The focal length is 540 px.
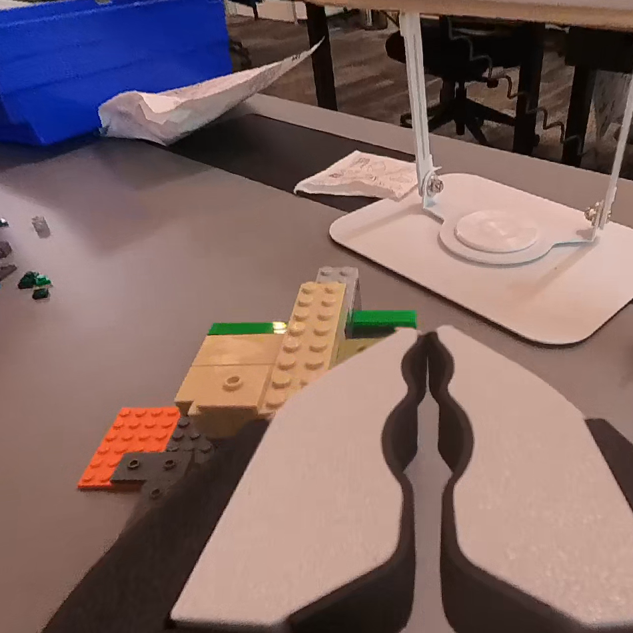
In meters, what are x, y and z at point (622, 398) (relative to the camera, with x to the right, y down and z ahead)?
(0.160, 0.042, 0.251)

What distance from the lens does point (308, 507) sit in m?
0.078

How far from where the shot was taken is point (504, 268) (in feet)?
1.172

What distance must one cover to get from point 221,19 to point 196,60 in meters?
0.061

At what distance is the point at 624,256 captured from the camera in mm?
350

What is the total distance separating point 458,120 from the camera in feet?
7.857

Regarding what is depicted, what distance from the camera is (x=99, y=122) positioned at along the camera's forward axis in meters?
0.655

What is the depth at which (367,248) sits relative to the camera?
0.403 metres

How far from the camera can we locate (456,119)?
7.862ft

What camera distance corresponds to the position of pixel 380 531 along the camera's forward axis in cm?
7.2

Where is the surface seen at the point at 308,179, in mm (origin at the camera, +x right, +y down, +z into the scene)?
(1, -121, 513)

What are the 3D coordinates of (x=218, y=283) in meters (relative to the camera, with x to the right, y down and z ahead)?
(-0.060, -0.020, 0.394)

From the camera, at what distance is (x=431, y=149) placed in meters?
0.564
